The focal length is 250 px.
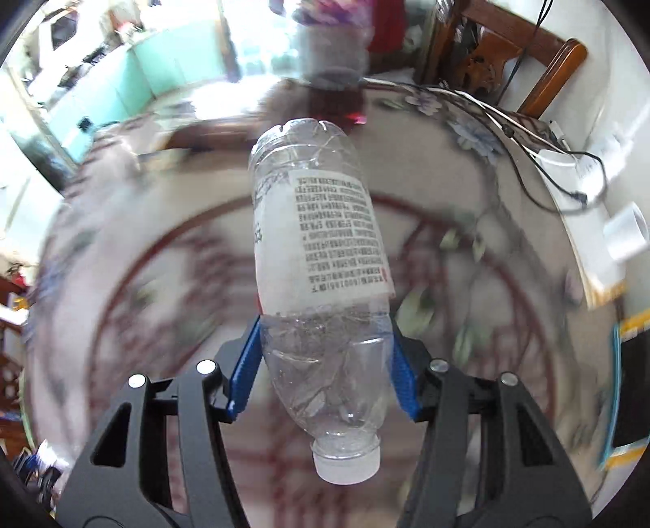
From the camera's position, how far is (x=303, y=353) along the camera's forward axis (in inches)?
3.31

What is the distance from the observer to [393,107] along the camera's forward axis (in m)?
0.27

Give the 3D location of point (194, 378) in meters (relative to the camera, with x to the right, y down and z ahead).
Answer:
(-0.042, 0.040, 0.066)

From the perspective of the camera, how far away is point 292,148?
0.10m

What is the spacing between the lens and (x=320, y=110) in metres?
0.22

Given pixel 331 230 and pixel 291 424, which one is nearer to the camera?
pixel 331 230

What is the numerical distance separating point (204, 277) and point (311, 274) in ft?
0.43

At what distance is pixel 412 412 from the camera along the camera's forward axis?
0.06 m

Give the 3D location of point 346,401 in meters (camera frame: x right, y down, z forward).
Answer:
(0.009, 0.058, 0.086)

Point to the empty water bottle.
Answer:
(320,260)

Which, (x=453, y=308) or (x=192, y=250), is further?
(x=192, y=250)

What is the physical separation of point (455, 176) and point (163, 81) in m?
2.78

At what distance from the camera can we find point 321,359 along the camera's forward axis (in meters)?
0.08

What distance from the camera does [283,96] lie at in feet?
0.76

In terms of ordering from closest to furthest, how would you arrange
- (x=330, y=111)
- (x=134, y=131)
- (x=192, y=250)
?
(x=192, y=250) < (x=330, y=111) < (x=134, y=131)

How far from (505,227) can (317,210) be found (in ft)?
0.68

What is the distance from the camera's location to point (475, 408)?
6.0 cm

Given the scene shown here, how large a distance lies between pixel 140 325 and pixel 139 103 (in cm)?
264.0
